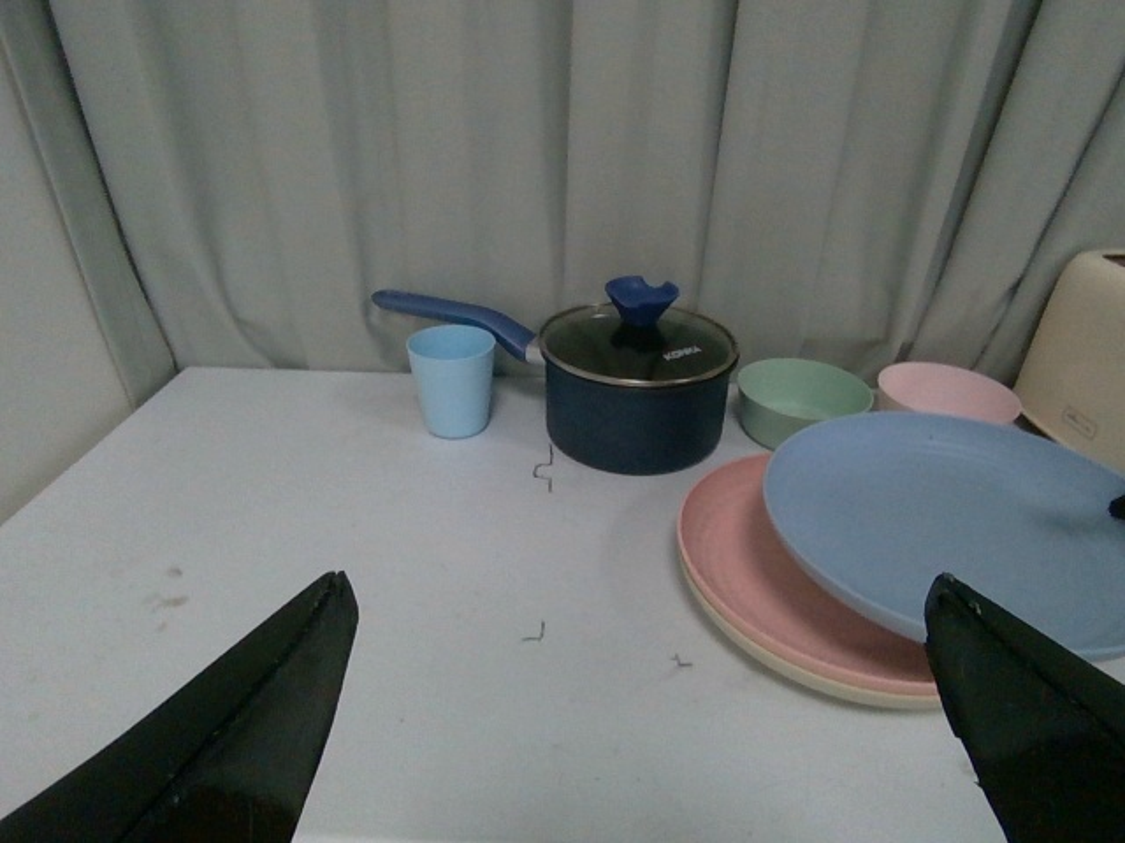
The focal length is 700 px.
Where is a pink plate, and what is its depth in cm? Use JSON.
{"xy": [760, 598], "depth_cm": 44.6}
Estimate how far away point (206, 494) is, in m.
0.552
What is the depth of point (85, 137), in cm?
58.0
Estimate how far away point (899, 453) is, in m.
0.507
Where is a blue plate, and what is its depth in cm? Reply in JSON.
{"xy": [885, 501], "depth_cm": 47.9}
